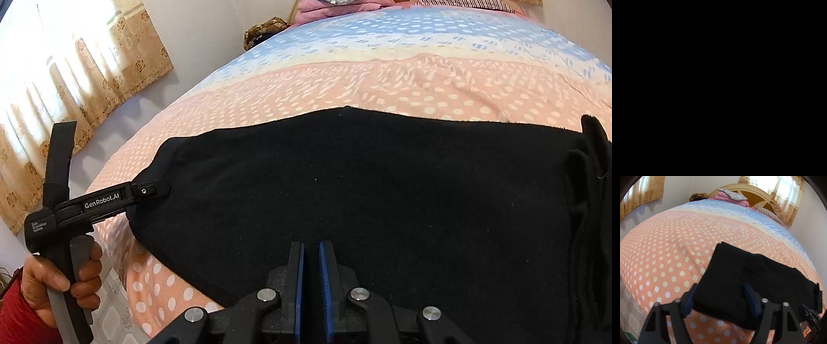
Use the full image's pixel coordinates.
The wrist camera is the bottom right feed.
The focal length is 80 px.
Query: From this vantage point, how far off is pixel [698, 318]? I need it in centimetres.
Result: 8.9 cm.
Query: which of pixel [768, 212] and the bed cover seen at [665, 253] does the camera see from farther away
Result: Pixel [768, 212].
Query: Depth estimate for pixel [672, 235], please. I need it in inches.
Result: 7.0 in.
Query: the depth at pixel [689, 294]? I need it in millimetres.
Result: 84 mm.
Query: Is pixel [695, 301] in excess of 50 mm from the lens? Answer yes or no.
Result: Yes.
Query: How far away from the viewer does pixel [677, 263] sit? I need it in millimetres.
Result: 135 mm.
